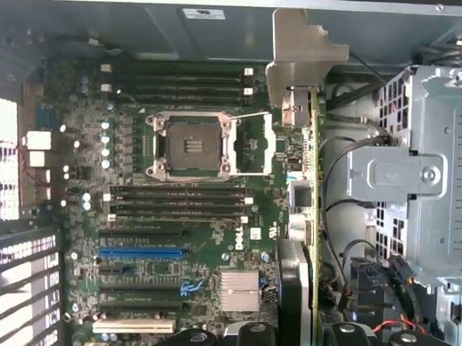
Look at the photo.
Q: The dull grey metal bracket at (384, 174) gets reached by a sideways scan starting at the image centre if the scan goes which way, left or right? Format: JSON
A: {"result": "right"}
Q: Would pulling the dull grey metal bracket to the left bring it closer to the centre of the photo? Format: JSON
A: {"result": "yes"}
